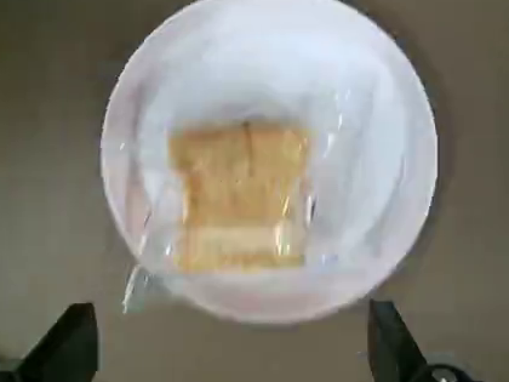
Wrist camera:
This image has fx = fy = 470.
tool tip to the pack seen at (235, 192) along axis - 120 millimetres
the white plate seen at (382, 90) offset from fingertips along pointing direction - 117 millimetres
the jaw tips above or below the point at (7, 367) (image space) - Above
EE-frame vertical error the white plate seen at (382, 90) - Up 70 millimetres
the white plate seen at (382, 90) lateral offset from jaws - Right 76 millimetres
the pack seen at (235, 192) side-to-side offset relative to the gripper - Left 7 millimetres
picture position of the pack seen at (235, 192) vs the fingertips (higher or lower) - Higher
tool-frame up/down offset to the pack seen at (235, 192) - Up 11 millimetres
